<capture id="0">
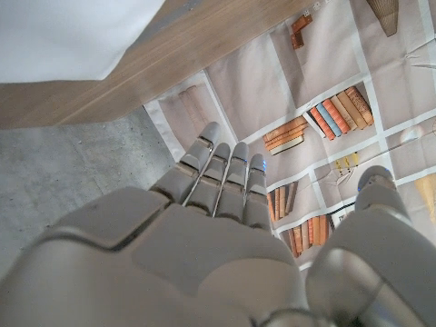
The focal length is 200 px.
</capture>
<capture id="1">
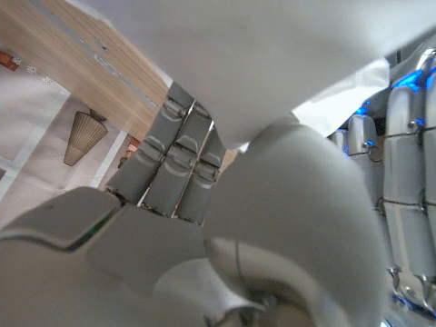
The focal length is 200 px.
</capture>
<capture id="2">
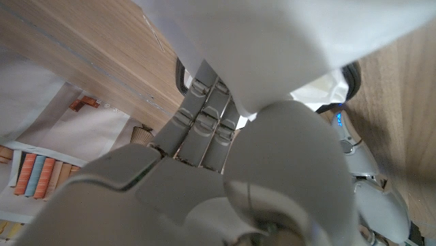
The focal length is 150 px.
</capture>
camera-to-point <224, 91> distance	0.098m
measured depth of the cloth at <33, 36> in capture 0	0.166m
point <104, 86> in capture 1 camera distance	0.314m
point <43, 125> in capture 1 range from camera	0.411m
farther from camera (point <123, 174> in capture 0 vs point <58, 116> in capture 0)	Point <123, 174> in capture 0
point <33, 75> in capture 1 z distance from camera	0.392m
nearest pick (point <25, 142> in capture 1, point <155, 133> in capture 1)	Point <155, 133> in capture 1
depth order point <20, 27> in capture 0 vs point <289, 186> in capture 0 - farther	Point <289, 186> in capture 0
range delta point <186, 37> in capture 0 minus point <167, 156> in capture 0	-0.425m
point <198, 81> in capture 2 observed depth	0.096m
